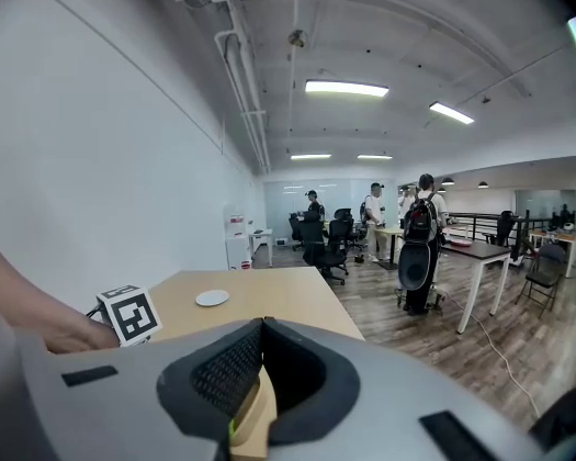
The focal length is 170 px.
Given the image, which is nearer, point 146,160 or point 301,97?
point 146,160

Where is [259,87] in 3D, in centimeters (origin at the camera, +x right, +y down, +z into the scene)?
(-45.1, -269.7, 253.8)

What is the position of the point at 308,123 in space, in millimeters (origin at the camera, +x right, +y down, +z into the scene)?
(611, -2832, 4017)

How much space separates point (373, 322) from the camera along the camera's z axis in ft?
4.86

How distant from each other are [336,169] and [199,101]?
4.30 meters

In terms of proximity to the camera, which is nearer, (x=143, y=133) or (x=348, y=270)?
(x=143, y=133)

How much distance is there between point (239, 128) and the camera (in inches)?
123.49

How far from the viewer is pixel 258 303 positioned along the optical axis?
0.65 metres

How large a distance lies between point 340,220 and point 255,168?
3334mm

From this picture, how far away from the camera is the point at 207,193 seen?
1.62m

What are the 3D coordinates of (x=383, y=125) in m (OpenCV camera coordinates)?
(2.743, -2.922, 4.011)

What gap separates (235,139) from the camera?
2.80m

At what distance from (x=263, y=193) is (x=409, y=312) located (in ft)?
14.57

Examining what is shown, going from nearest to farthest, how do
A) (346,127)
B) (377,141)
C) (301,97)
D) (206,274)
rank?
(206,274), (301,97), (346,127), (377,141)

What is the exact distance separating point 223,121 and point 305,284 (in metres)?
2.52

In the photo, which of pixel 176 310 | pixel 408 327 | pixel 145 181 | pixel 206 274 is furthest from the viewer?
pixel 408 327

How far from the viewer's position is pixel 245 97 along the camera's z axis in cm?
175.5

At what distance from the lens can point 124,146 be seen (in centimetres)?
54.5

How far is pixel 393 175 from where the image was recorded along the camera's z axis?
16.123 ft

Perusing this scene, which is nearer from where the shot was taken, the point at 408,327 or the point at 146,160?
the point at 146,160

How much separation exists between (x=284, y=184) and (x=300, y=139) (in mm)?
1452

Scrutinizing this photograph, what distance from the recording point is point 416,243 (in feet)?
4.57

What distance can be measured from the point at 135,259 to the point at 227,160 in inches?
83.29
